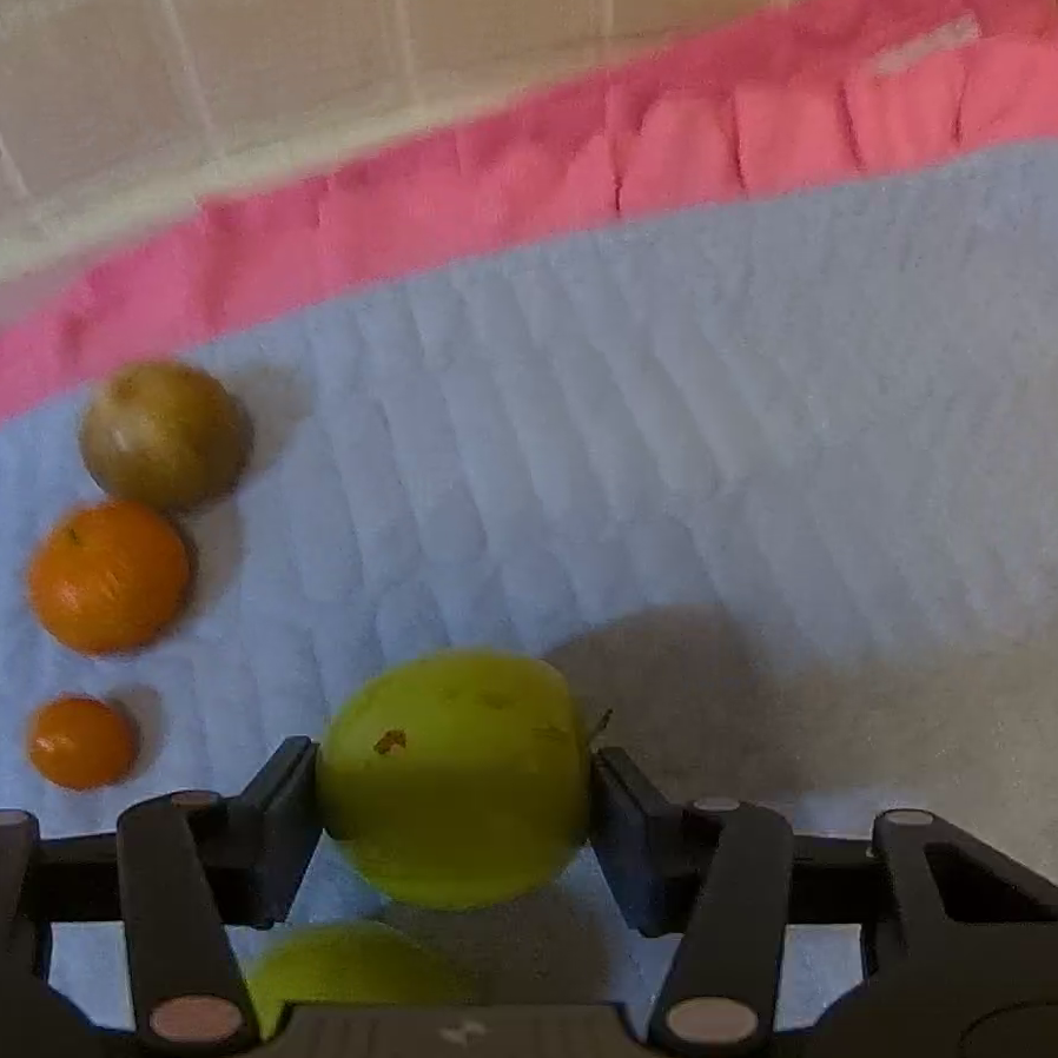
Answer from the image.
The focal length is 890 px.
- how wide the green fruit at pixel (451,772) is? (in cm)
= 3.9
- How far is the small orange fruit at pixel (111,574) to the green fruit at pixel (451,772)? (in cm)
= 12.0
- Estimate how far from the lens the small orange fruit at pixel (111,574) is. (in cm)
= 20.2
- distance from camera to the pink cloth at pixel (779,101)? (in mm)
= 275
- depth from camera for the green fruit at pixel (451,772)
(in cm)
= 12.0
